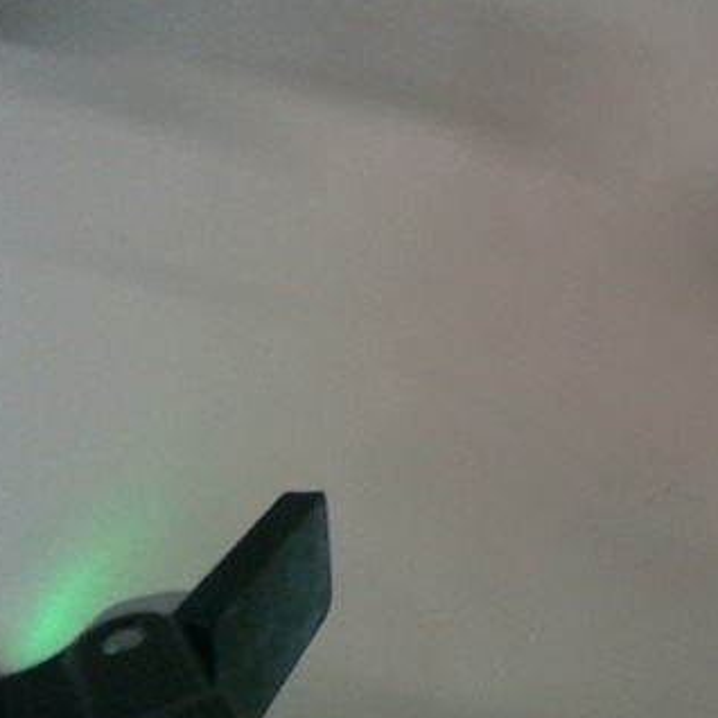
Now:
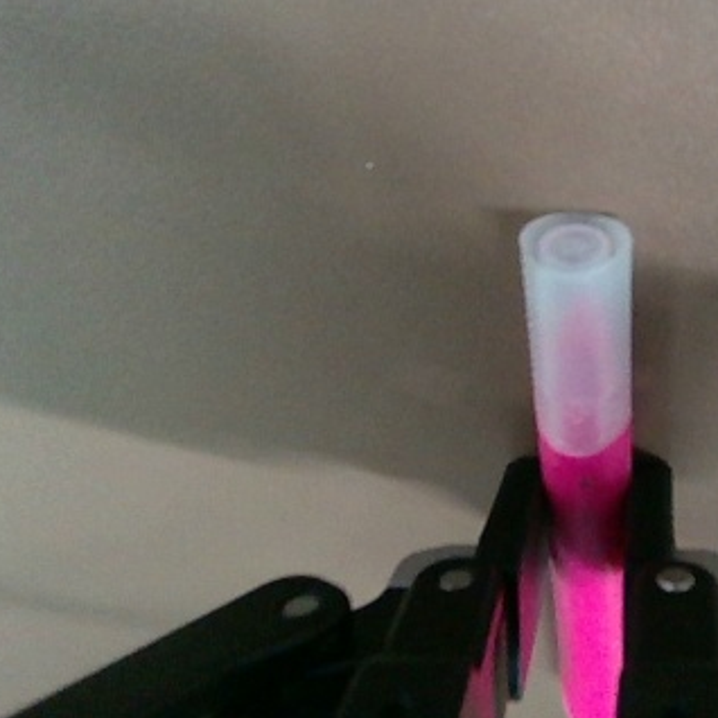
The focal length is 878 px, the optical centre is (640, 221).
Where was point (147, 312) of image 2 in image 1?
[652, 129]
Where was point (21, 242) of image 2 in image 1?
[598, 89]
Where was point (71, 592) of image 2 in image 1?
[540, 329]
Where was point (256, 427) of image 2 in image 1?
[691, 203]
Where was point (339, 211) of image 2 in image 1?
out of view
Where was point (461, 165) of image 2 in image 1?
out of view
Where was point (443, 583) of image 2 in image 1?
on the gripper
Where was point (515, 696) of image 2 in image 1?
on the gripper
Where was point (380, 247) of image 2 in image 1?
out of view
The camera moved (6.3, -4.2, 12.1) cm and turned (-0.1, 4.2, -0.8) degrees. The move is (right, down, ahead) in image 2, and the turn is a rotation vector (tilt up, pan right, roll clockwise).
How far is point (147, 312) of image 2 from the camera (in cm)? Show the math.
In image 1: (652, 129)
Lens distortion: small
Without the rotation = (652, 129) rotated by (0.1, -4.2, 0.8) degrees = (589, 127)
Shift in x = 589 - 147 = 442 px
Pixels from centre = 589 - 640 = -51 px
Depth = (focal length * move right - pixels from centre * move ahead) / shift = (878 * 6.3 - (-51) * 12.1) / 442 = (5531.4 - (-617.1)) / 442 = 6148.5 / 442 = 13.9 cm
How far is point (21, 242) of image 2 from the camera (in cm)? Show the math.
In image 1: (598, 89)
Lens distortion: too large to triangulate
Estimated depth ≈ 13.1 cm
